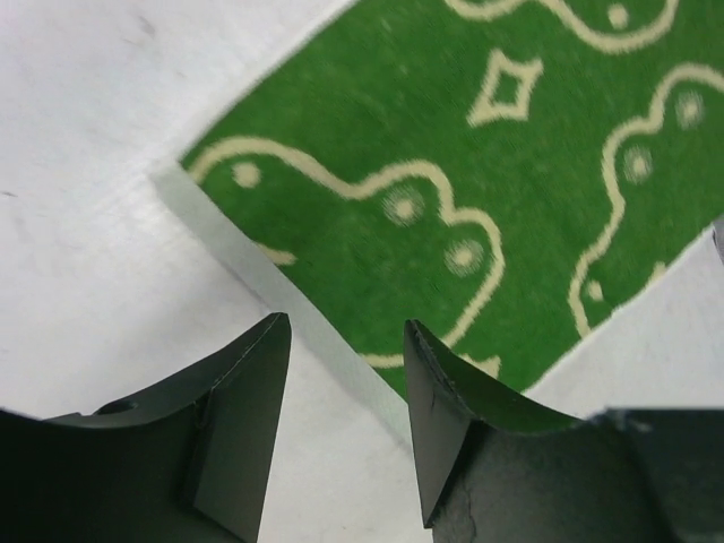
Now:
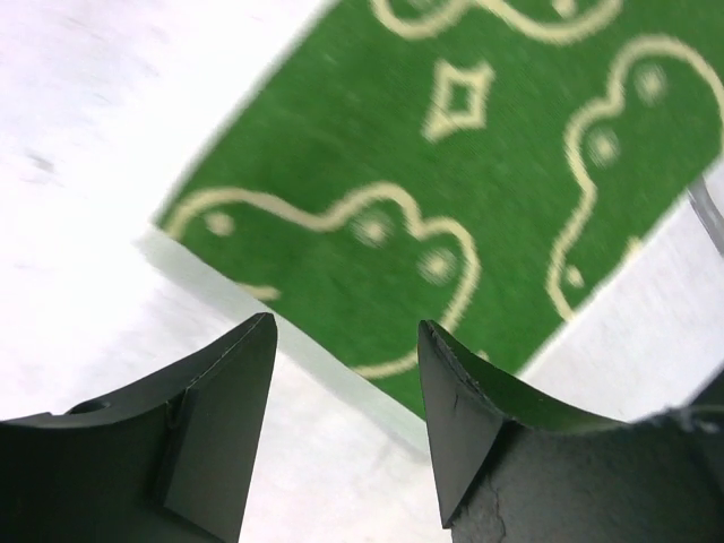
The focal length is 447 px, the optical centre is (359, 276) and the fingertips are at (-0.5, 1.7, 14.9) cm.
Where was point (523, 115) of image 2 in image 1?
[565, 117]
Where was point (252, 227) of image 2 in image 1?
[279, 185]
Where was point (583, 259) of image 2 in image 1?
[606, 274]
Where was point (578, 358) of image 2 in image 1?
[589, 377]
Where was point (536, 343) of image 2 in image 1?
[550, 355]
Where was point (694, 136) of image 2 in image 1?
[721, 169]
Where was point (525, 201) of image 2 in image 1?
[556, 204]
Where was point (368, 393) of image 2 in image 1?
[373, 383]
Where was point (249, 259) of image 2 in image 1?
[270, 218]
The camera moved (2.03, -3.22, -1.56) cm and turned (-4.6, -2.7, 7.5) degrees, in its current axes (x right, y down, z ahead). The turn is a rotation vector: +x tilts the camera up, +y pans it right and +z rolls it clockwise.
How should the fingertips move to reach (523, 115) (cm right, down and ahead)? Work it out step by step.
Same point in image 1: (565, 117)
Lens distortion: small
Without the rotation = (565, 117) rotated by (4.6, 2.7, -7.5) degrees = (573, 42)
Shift in y = 42 - 115 = -73 px
Pixels from centre = 42 - 276 = -234 px
Depth = (focal length · move down - pixels from centre · move ahead) / shift = (447 · (-3.22) - (-234) · (-1.56)) / (-73) = (-1439.34 - 365.04) / (-73) = -1804.38 / (-73) = 24.7 cm
Right of the camera = (x - centre x) · depth / focal length = (523 - 359) · 24.7 / 447 = 9.1 cm
Down from the camera = (y - centre y) · depth / focal length = (115 - 276) · 24.7 / 447 = -8.9 cm
Offset = (right, down, depth) - fingertips = (9.1, -8.9, 24.7) - (-0.5, 1.7, 14.9) = (9.6, -10.6, 9.8) cm
Between the fingers? no
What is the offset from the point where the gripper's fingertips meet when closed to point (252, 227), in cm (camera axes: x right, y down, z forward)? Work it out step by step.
Same point in image 1: (279, 185)
Lens distortion: small
Without the rotation = (279, 185) rotated by (4.6, 2.7, -7.5) degrees = (286, 158)
Shift in y = 158 - 227 = -69 px
Pixels from centre = 158 - 276 = -118 px
Depth = (focal length · move down - pixels from centre · move ahead) / shift = (447 · (-3.22) - (-118) · (-1.56)) / (-69) = (-1439.34 - 184.08) / (-69) = -1623.42 / (-69) = 23.5 cm
Right of the camera = (x - centre x) · depth / focal length = (252 - 359) · 23.5 / 447 = -5.6 cm
Down from the camera = (y - centre y) · depth / focal length = (227 - 276) · 23.5 / 447 = -2.6 cm
Offset = (right, down, depth) - fingertips = (-5.6, -2.6, 23.5) - (-0.5, 1.7, 14.9) = (-5.1, -4.3, 8.6) cm
Between the fingers? no
